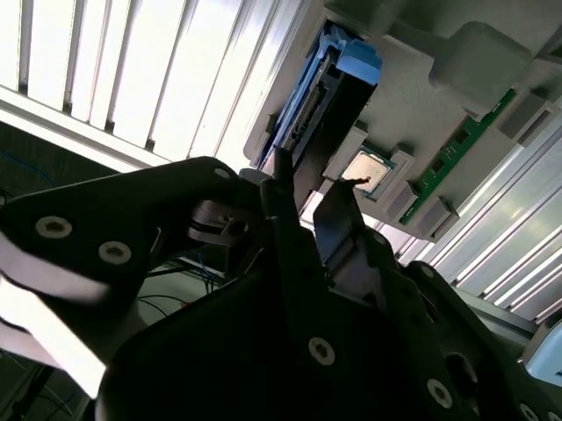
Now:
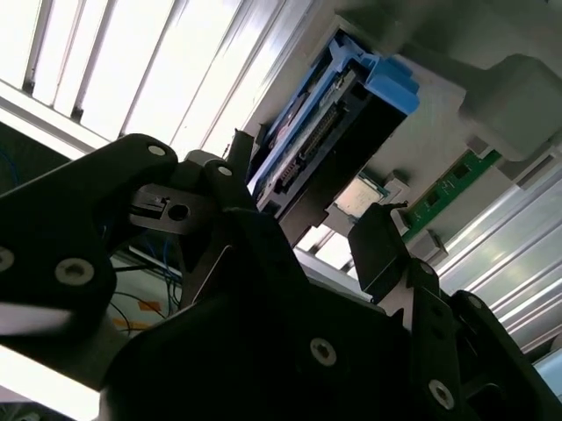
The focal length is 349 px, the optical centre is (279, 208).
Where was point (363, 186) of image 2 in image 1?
[369, 161]
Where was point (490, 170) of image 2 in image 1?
[488, 132]
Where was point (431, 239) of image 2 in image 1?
[442, 205]
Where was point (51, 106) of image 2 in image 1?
[87, 122]
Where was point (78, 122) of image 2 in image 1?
[111, 133]
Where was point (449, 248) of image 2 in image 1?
[464, 211]
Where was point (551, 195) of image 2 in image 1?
[558, 149]
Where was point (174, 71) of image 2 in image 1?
[188, 77]
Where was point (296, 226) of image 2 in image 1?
[299, 192]
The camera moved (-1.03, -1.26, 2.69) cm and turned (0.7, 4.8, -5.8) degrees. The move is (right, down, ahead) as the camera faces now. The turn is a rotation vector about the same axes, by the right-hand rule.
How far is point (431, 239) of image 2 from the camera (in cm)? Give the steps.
Same point in image 1: (442, 205)
Lens distortion: small
Corrected for the turn = (442, 205) rotated by (-0.7, -4.8, 5.8) degrees = (407, 224)
Shift in x = 407 - 431 = -24 px
Pixels from centre = 407 - 279 = 128 px
Depth = (focal length * move right - pixels from centre * move ahead) / shift = (349 * (-1.03) - 128 * 2.69) / (-24) = (-359.47 - 344.32) / (-24) = -703.79 / (-24) = 29.3 cm
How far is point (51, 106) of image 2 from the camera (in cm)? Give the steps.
Same point in image 1: (87, 122)
Lens distortion: small
Corrected for the turn = (87, 122) rotated by (-0.7, -4.8, 5.8) degrees = (58, 101)
Shift in x = 58 - 51 = 7 px, too small to triangulate
Depth: about 28.0 cm
